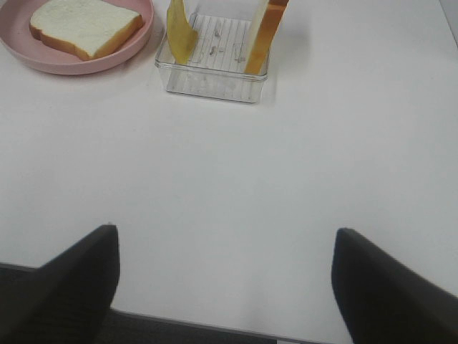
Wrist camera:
required lateral move for the bread at 88,29:
Left.
fingers to the bread at 88,29 forward along the approach axis:
39.9 cm.
the bread at 88,29 vertical displacement from gripper boresight, wrist camera:
6.3 cm up.
